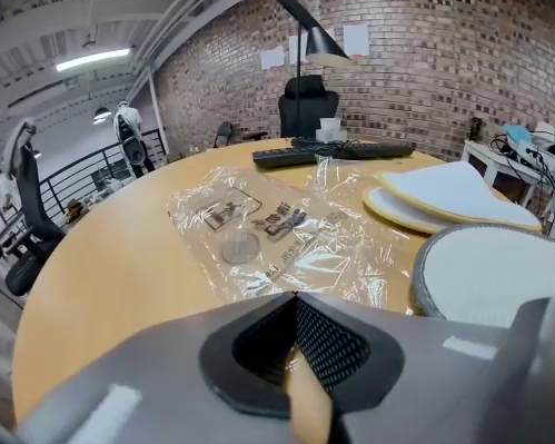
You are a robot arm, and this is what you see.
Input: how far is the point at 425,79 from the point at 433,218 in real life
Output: 63.3 inches.
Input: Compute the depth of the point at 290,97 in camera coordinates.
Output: 46.6 inches.
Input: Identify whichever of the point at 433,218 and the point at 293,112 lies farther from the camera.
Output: The point at 293,112.
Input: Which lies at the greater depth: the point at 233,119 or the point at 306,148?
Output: The point at 233,119.
